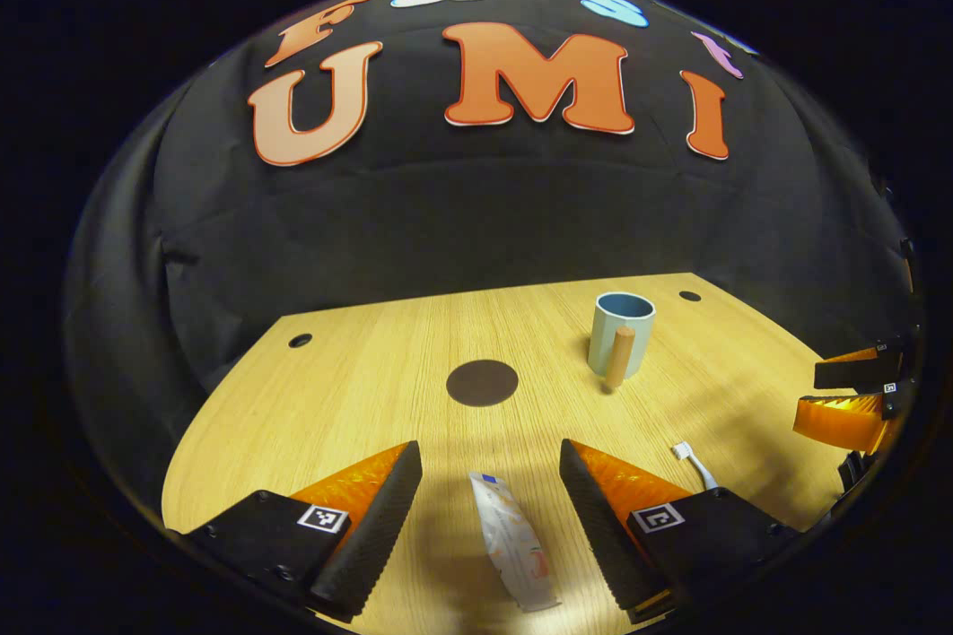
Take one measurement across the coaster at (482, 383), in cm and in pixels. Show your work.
True span ≈ 8.2 cm
Edge pixels: (445, 383), (518, 383)
Span in pixels = 518 − 445 = 73 px
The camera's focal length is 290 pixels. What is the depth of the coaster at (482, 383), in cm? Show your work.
Depth = focal length × true span ÷ span in pixels = 290 × 8.2 ÷ 73 = 32.6 cm
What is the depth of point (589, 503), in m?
0.091
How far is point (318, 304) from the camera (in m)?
0.522
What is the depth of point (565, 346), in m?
0.364
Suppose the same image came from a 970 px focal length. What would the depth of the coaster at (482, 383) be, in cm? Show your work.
Depth = focal length × true span ÷ span in pixels = 970 × 8.2 ÷ 73 = 109.0 cm
